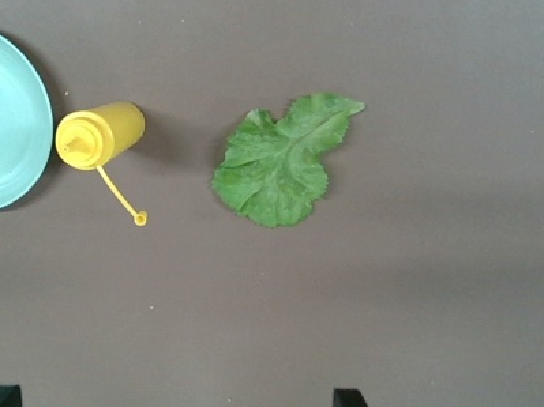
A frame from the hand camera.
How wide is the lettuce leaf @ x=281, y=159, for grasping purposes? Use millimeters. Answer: To grasp the lettuce leaf @ x=281, y=159, the gripper must open about 101 millimeters.
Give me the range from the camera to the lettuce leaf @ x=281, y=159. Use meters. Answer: From the lens, the lettuce leaf @ x=281, y=159 is about 0.543 meters away.
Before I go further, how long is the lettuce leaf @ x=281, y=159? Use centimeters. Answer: The longest side of the lettuce leaf @ x=281, y=159 is approximately 14.2 centimeters.
